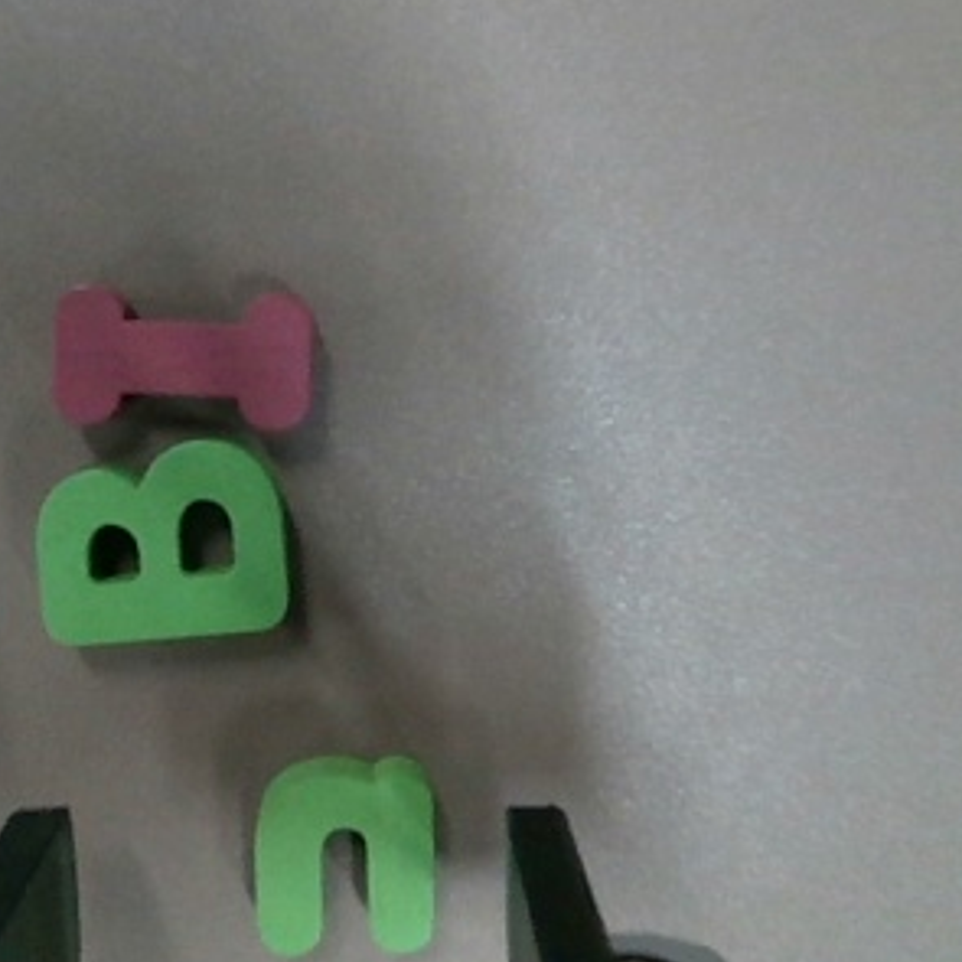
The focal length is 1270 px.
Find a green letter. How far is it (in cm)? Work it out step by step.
Pixel: (151, 595)
Edge pixels: (36, 553), (283, 531)
Apparent size = sqrt((283 - 36)^2 + (553 - 531)^2) = 248 px
Real size: about 3.1 cm
Distance from the camera = focal length * real size / apparent size = 1270 * 3.1 / 248 = 15.9 cm
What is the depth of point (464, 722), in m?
0.17
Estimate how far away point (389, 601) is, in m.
0.17
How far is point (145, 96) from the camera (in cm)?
16.0
